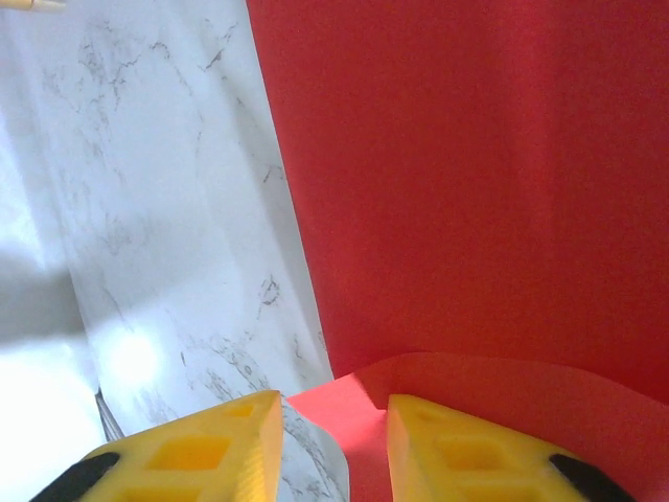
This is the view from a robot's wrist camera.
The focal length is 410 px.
Question: what is distance of the spot at (37, 187) to the camera
Answer: 0.516 m

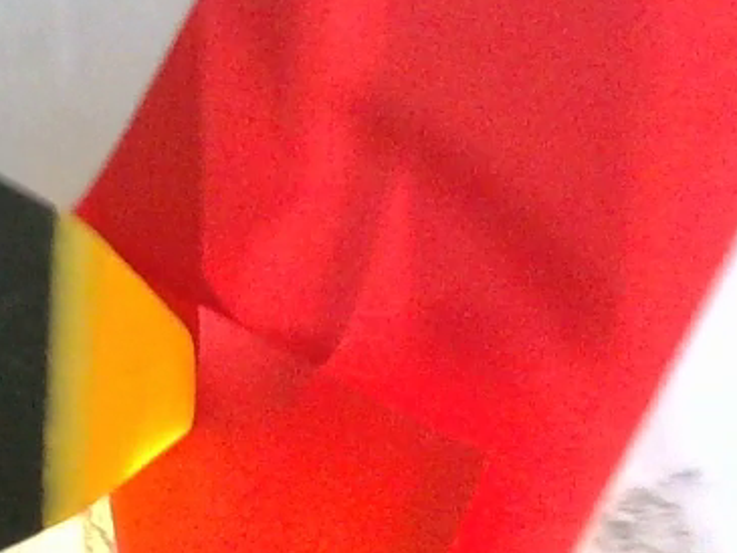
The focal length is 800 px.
Question: what is distance of the spot at (548, 483) to the camera
Answer: 0.107 m

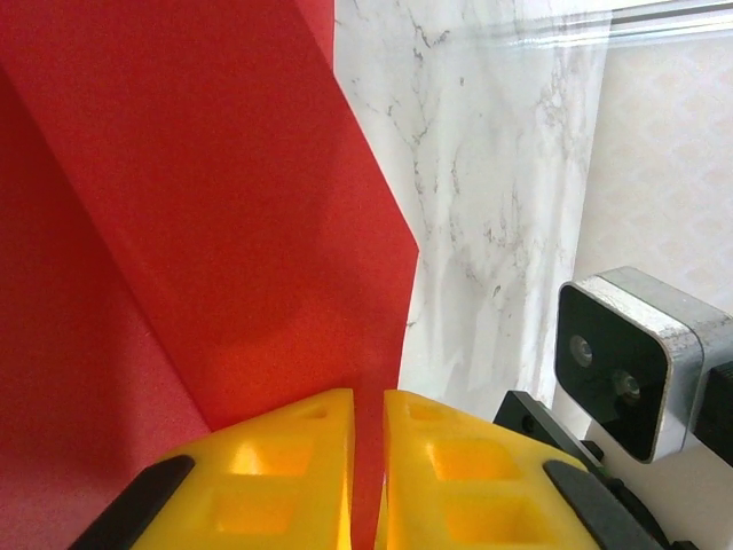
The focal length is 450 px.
Question: what is distance of the spot at (452, 136) to the camera
Answer: 0.169 m

